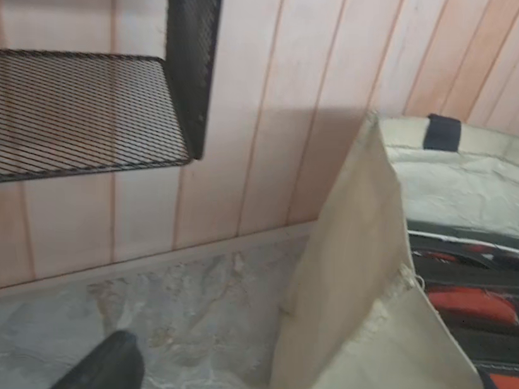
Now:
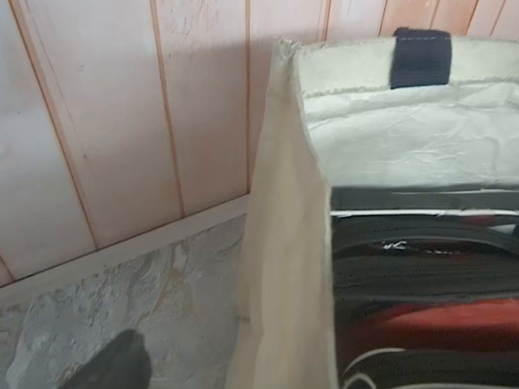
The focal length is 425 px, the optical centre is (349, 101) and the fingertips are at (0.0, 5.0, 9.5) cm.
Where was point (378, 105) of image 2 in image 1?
[413, 159]
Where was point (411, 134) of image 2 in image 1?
[429, 183]
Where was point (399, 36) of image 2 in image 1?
[431, 118]
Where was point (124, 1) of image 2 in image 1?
[251, 72]
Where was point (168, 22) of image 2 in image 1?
[272, 89]
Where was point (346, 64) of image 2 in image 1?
[402, 129]
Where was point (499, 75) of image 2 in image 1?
[488, 152]
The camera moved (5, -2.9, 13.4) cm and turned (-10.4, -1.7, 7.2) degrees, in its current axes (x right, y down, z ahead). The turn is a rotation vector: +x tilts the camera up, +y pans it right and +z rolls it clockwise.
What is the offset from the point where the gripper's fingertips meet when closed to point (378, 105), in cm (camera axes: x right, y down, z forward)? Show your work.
Match in image 1: (413, 159)
Lens distortion: small
With the camera's turn undone = (413, 159) rotated by (10.4, 1.7, -7.2) degrees = (427, 73)
Disparity in x = 427 − 378 = 49 px
Pixels from centre = 427 − 349 = 78 px
Depth = (focal length × move right − pixels from centre × move ahead) / disparity = (425 × 5 − 78 × 13.4) / 49 = (2125 − 1045.2) / 49 = 1079.8 / 49 = 22.0 cm
Right of the camera = (x − centre x) × depth / focal length = (378 − 349) × 22.0 / 425 = 1.5 cm
Down from the camera = (y − centre y) × depth / focal length = (105 − 101) × 22.0 / 425 = 0.2 cm
Offset = (right, down, depth) − fingertips = (1.5, 0.2, 22.0) − (0.0, 5.0, 9.5) = (1.5, -4.8, 12.5) cm
Would closing now pinch that exact spot? no
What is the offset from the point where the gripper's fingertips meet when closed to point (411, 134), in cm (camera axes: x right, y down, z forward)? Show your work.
Match in image 1: (429, 183)
Lens distortion: small, but non-square pixels can throw off triangulation
Depth by eye ≈ 24.4 cm
Right of the camera ≈ 3.5 cm
Down from the camera ≈ 1.7 cm
Offset = (right, down, depth) − fingertips = (3.5, 1.7, 24.4) − (0.0, 5.0, 9.5) = (3.5, -3.3, 14.9) cm
Would closing now pinch that exact spot? no
